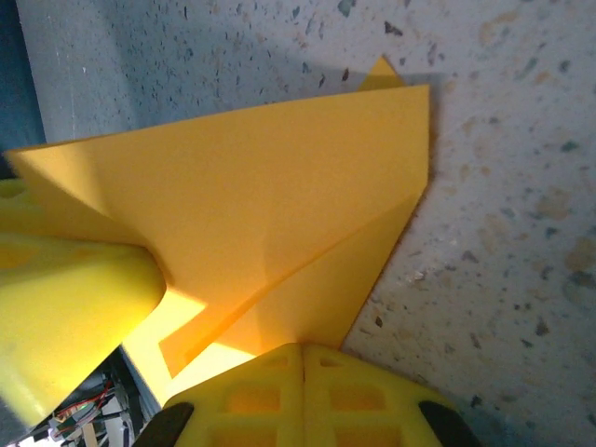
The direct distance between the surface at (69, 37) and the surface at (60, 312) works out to 10.8 inches.
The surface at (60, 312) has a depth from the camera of 2.9 inches.
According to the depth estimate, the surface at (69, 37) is 10.4 inches from the camera.
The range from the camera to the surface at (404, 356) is 2.9 inches.
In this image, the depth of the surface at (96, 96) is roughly 9.2 inches.
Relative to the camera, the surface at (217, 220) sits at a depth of 3.2 inches.
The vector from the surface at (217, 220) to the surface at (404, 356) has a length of 1.9 inches.
